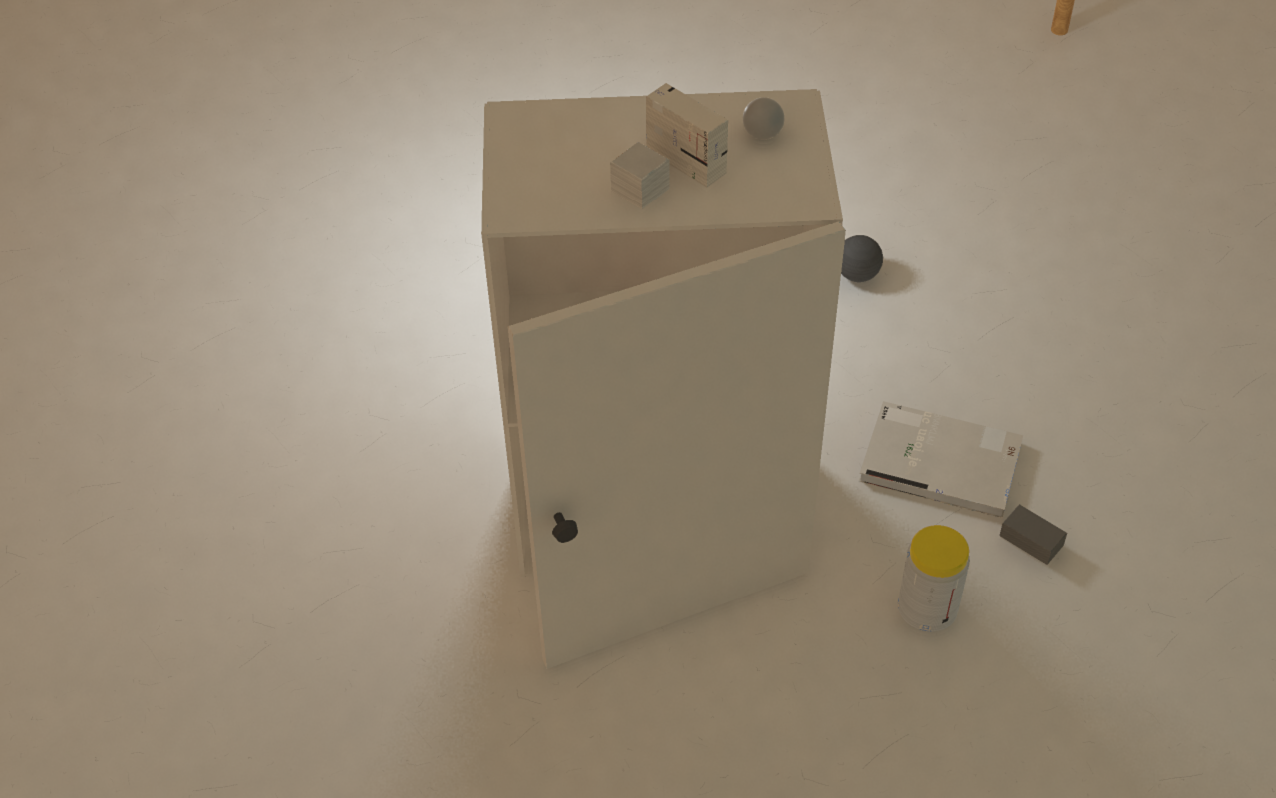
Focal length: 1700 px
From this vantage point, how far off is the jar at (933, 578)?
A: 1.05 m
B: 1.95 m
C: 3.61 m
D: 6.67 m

B

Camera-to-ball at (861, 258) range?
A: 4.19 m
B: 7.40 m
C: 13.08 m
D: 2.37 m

D

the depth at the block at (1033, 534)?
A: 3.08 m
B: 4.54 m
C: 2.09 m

C

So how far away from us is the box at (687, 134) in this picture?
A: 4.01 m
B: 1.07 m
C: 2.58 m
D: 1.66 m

D

